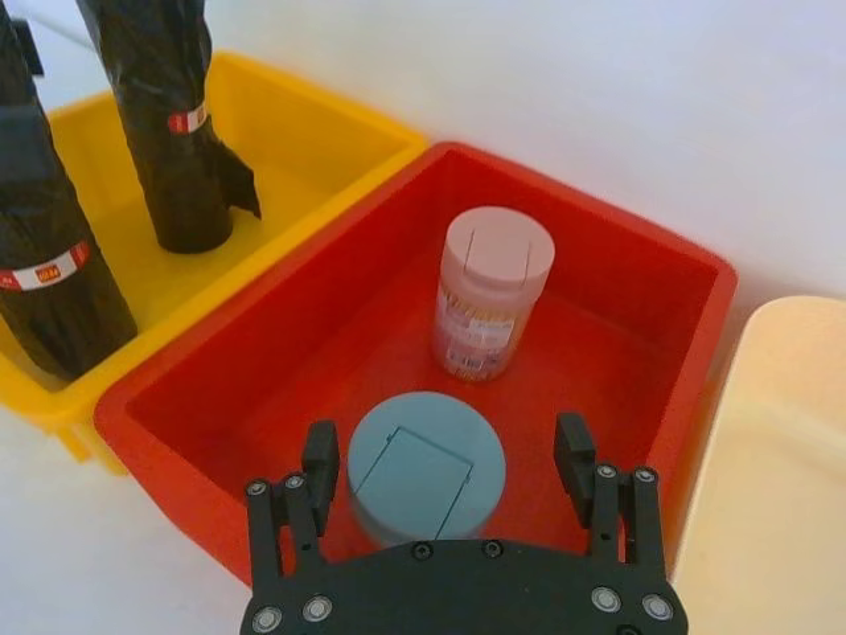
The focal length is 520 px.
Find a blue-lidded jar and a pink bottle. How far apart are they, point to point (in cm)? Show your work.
Blue-lidded jar: pixel (424, 483), depth ≈ 15.6 cm
Pink bottle: pixel (491, 291), depth ≈ 22.4 cm
Offset in the image plane ≈ 6.7 cm
Depth offset = 22.4 − 15.6 = 6.8 cm
Distance = √(offset in the image plane² + depth offset²) = √(6.7² + 6.8²) = 9.5 cm
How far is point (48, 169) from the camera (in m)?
0.167
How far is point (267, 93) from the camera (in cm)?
35.8
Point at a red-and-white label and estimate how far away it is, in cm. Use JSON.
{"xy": [45, 274], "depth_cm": 20.5}
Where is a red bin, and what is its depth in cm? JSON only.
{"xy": [266, 344], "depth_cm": 23.5}
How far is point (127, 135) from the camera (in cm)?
26.8
